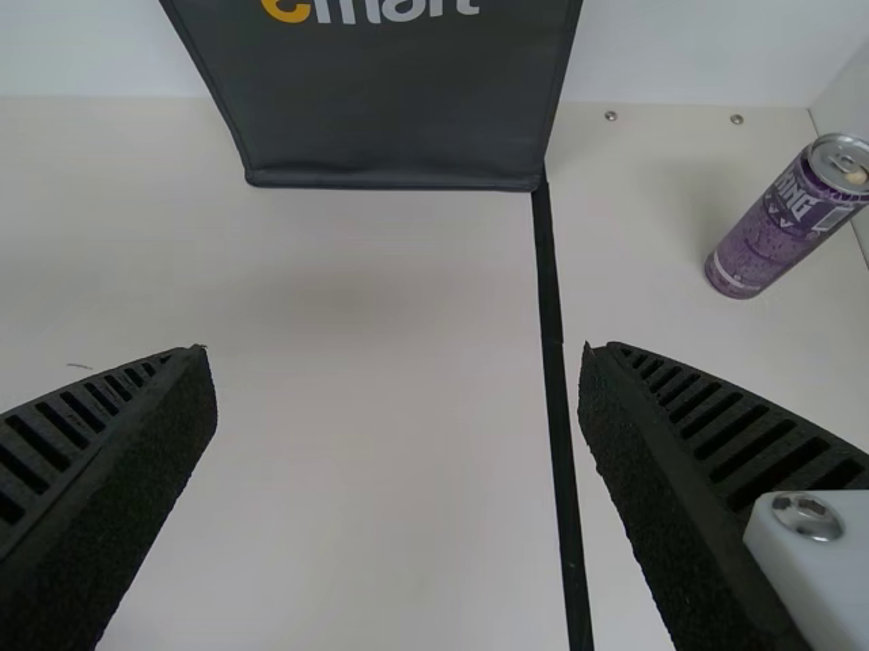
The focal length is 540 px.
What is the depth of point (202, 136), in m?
0.565
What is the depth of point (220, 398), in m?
0.446
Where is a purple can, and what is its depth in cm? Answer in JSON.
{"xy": [822, 189], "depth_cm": 36.3}
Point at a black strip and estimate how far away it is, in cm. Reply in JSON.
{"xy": [545, 240], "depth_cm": 51.6}
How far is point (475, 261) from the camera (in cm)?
50.5
